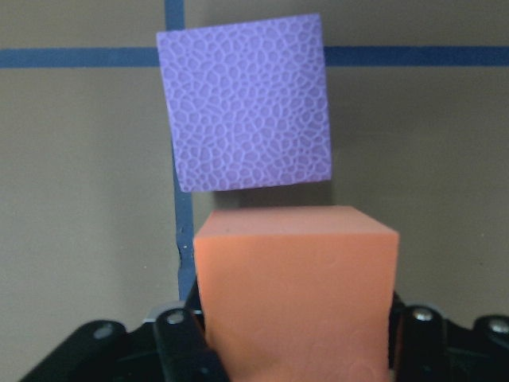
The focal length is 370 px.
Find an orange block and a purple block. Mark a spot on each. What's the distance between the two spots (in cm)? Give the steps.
Orange block: at (296, 280), depth ~ 11.5 cm
Purple block: at (246, 89), depth ~ 13.3 cm
Difference across the image ~ 6.6 cm
Depth difference = 13.3 - 11.5 = 1.8 cm
Total distance = sqrt(difference across the image**2 + depth difference**2) = sqrt(6.6**2 + 1.8**2) = 6.8 cm
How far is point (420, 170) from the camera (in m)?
0.201
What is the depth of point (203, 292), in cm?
11.7
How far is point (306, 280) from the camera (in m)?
0.115
